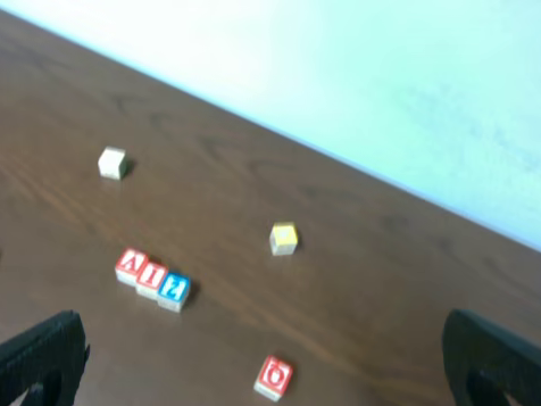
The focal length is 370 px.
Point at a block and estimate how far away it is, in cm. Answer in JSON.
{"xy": [275, 374], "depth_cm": 39.3}
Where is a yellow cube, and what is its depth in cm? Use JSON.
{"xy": [282, 239], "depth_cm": 50.7}
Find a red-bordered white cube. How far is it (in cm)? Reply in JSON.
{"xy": [151, 276], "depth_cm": 44.0}
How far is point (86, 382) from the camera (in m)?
0.39
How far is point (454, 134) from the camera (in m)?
0.57
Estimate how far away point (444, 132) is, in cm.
57.9
